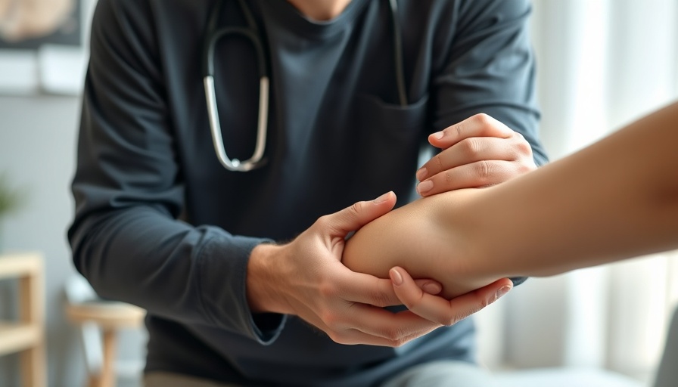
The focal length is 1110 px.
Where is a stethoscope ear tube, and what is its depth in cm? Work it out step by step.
Pixel: (217, 128)
Edge pixels: (213, 76), (245, 171)
Span in the image = sqrt((245 - 213)^2 + (171 - 76)^2) = 100 px
Real span ≈ 11.5 cm
Depth = focal length * real span / span in the image = 1110 * 11.5 / 100 = 127.7 cm
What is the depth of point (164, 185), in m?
1.289
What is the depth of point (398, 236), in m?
1.038
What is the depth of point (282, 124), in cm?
126.6
